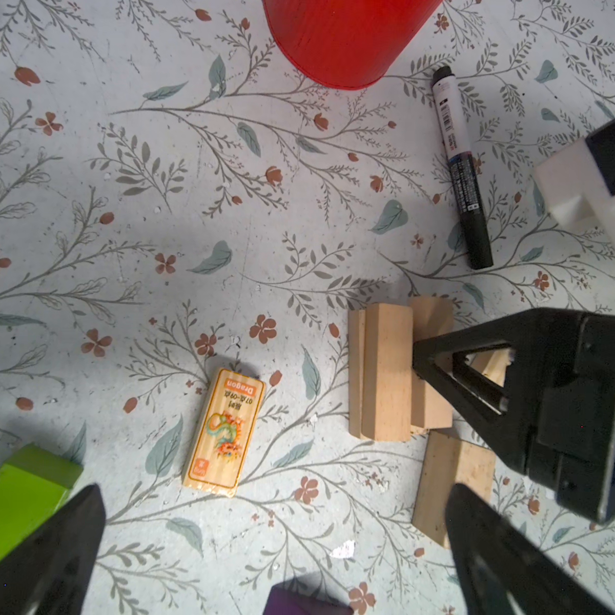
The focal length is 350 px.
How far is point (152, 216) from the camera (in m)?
0.201
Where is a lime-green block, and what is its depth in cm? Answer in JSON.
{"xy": [11, 511], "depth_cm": 14.4}
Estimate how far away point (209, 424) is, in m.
0.186
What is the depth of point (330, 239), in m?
0.234
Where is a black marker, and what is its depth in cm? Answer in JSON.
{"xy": [460, 170], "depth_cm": 25.9}
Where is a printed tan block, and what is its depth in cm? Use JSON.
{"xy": [227, 431], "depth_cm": 18.8}
